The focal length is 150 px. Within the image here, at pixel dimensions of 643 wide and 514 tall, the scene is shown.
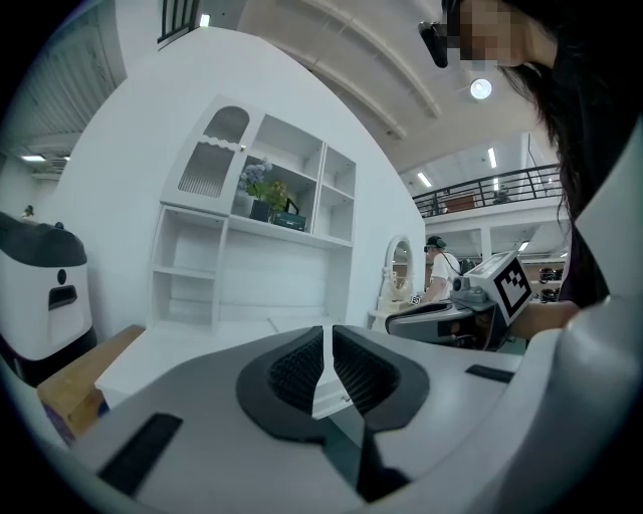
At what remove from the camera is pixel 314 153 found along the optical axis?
0.93m

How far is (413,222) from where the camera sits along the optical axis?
2005mm

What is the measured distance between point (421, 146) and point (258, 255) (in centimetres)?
613.2

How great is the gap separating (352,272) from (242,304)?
0.68 meters

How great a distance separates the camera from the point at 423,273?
6.902 feet

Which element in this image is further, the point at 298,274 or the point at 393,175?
the point at 393,175

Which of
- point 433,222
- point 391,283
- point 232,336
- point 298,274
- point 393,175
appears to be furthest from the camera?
point 433,222

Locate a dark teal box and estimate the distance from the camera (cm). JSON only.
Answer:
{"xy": [289, 222], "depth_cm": 71.6}

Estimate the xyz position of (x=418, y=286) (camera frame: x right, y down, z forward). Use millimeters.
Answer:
(1387, 475, 1990)

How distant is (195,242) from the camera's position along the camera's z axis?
66.0 cm

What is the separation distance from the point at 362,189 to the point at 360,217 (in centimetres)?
30.5

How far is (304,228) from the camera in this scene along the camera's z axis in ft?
2.72

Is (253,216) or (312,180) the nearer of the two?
(253,216)

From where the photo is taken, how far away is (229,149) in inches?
21.28

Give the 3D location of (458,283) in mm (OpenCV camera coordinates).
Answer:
(197, 43, 177)

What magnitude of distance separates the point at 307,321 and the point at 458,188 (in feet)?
17.49

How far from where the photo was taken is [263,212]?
0.70m

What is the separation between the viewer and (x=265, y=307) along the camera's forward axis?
0.85m
